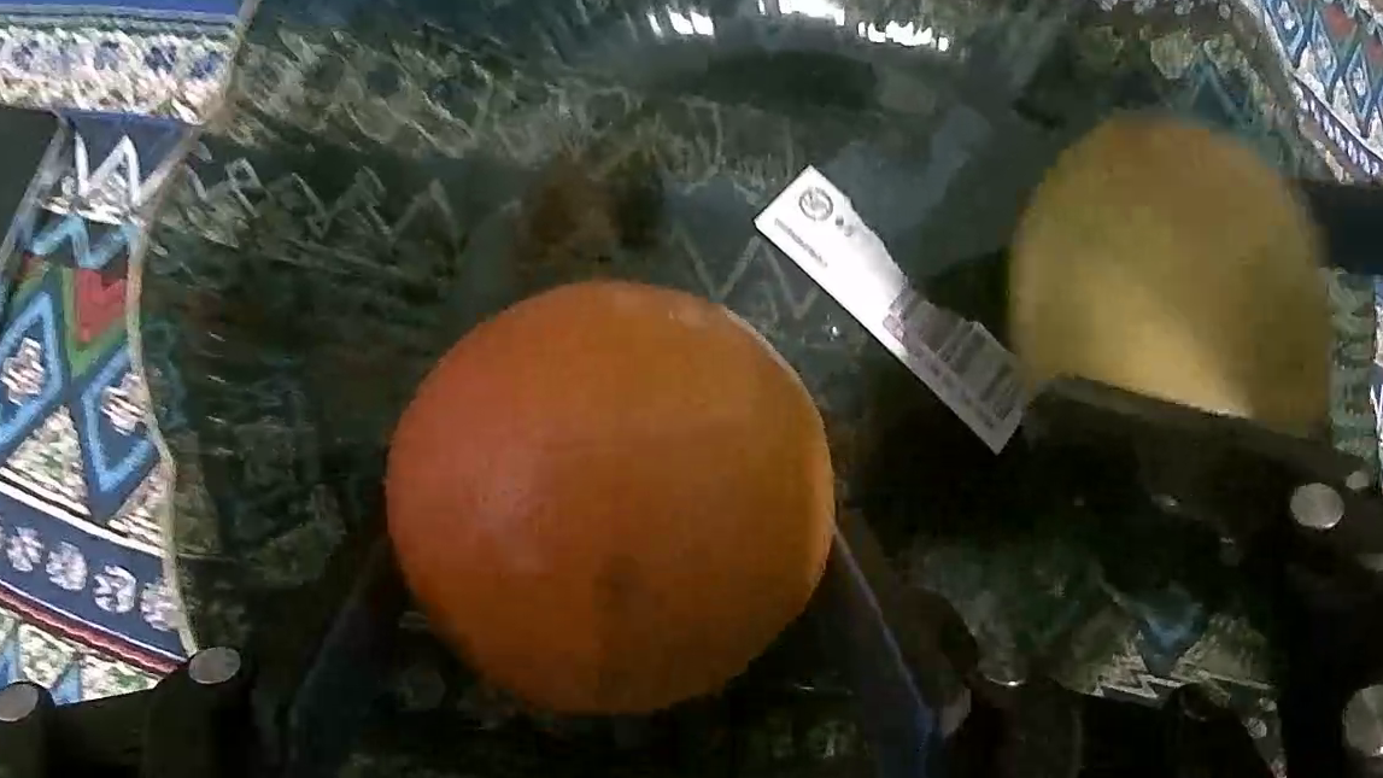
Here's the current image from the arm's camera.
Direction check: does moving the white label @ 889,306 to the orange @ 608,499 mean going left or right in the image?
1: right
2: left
2
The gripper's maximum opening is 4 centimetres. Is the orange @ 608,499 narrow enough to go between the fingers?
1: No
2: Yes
1
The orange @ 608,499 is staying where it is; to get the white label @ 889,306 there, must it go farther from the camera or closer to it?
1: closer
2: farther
1
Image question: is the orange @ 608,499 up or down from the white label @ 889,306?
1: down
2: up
1
